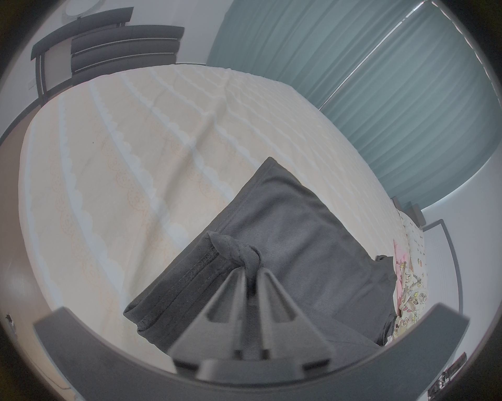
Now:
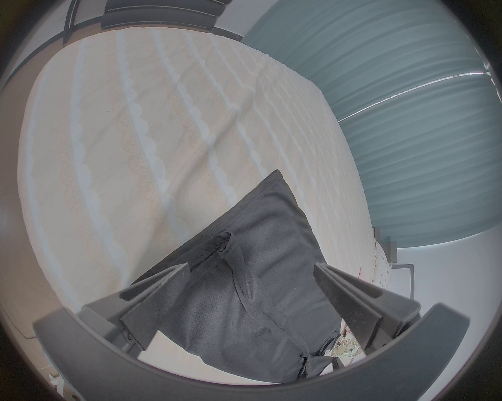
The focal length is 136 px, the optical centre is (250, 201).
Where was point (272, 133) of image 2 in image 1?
[254, 128]
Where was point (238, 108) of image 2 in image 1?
[213, 114]
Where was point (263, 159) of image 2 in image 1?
[252, 151]
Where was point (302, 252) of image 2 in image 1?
[326, 235]
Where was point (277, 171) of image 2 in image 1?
[269, 158]
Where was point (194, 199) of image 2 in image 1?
[187, 200]
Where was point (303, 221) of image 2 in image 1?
[315, 201]
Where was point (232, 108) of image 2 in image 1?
[207, 115]
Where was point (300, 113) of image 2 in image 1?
[277, 107]
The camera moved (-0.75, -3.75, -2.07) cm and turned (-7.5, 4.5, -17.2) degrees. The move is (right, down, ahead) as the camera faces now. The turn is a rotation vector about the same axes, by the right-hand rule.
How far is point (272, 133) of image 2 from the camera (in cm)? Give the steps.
Same point in image 1: (254, 128)
Lens distortion: too large to triangulate
Estimated depth ≈ 26.5 cm
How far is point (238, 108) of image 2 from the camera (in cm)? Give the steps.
Same point in image 1: (213, 114)
Lens distortion: too large to triangulate
Estimated depth ≈ 21.2 cm
